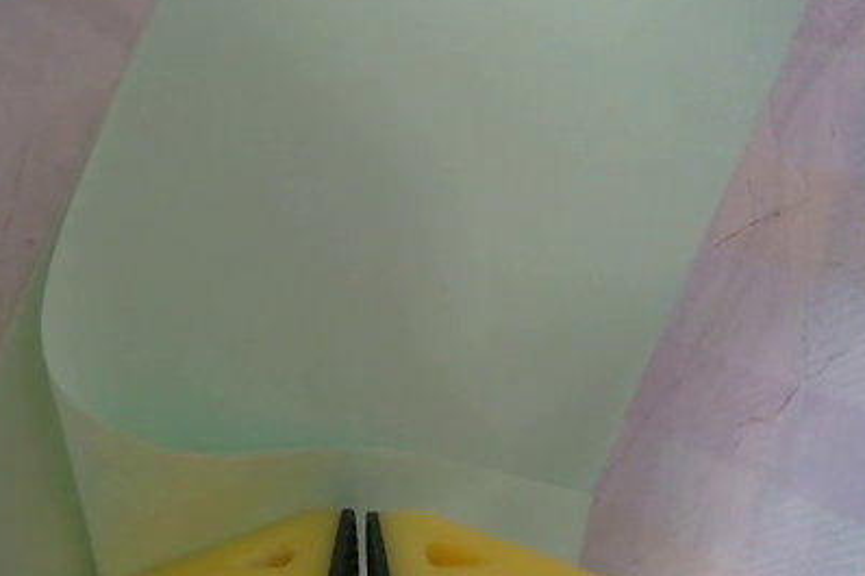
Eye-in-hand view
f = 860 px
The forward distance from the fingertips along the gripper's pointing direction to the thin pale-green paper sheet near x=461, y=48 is 0.018 m.
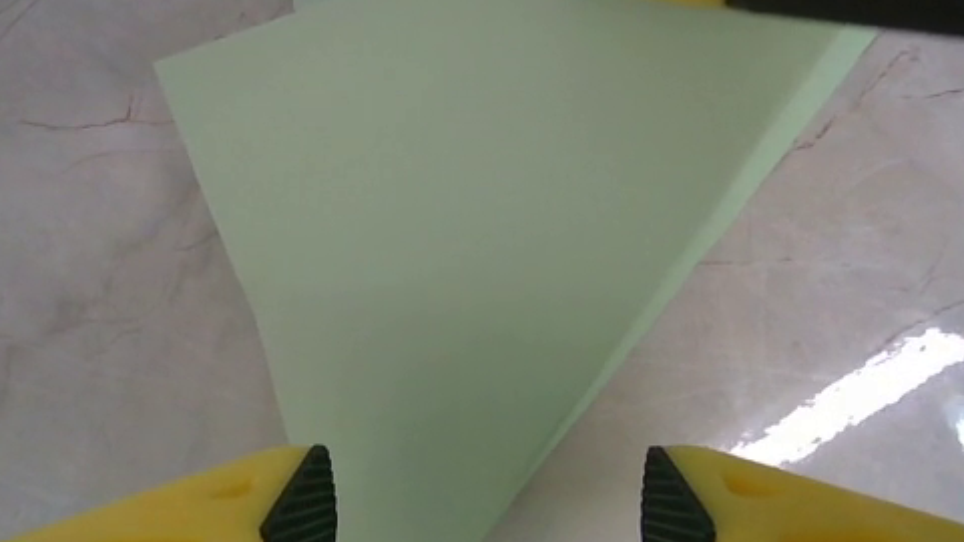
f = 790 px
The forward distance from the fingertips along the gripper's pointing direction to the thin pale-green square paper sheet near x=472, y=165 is 0.046 m.
